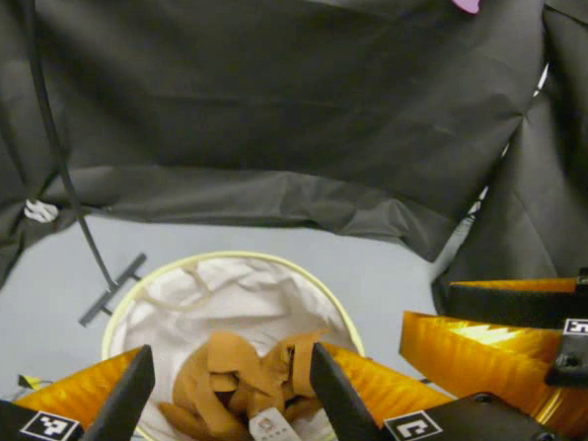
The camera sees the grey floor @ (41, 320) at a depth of 69.6 centimeters.
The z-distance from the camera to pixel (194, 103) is 70.8 centimeters.
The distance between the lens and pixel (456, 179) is 88.5 centimeters.
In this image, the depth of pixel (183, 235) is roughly 99.0 centimeters.
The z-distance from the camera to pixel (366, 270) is 100.2 centimeters.
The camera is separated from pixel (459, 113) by 75.4 centimeters.
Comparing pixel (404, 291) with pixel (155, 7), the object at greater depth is pixel (404, 291).
